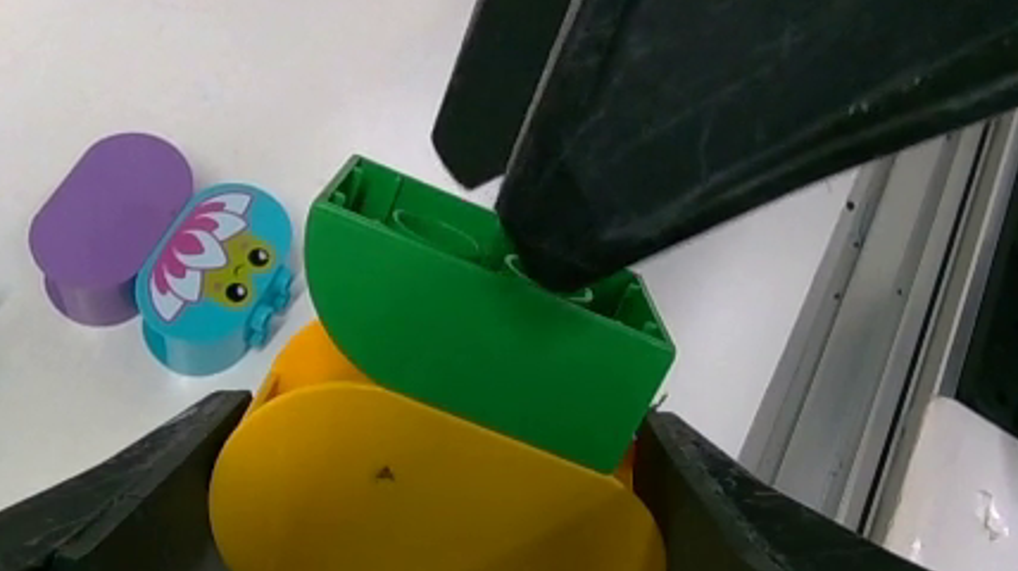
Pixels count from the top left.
To carry the purple brick at [105, 222] over to the rounded yellow brick at [398, 496], should the arm head toward the right side of the frame?
[a] yes [b] no
=> [a]
If you subtract the horizontal image position of the purple brick at [105, 222] from that of the rounded yellow brick at [398, 496], measured from the left edge, is the result positive?
[a] yes [b] no
=> [a]
A shout from the camera bounces off each object. Which of the rounded yellow brick at [398, 496] or the purple brick at [105, 222] sends its echo back quicker?
[a] the rounded yellow brick [b] the purple brick
=> [a]
A caption banner slides in from one edge of the photo. From which edge, bottom or top, must it come to cover the purple brick at [105, 222] before the rounded yellow brick at [398, 496]?
[a] bottom [b] top
=> [b]
